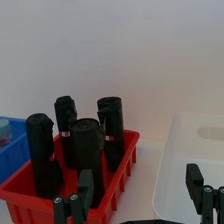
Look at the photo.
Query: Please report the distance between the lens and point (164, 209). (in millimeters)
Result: Approximately 394 mm.
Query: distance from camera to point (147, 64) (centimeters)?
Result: Approximately 53.7 cm.
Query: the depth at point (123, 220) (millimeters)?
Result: Approximately 394 mm.
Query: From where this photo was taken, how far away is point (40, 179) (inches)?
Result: Approximately 16.2 in.
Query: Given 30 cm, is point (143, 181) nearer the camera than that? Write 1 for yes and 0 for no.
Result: 0
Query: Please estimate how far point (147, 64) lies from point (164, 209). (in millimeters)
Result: Approximately 317 mm.
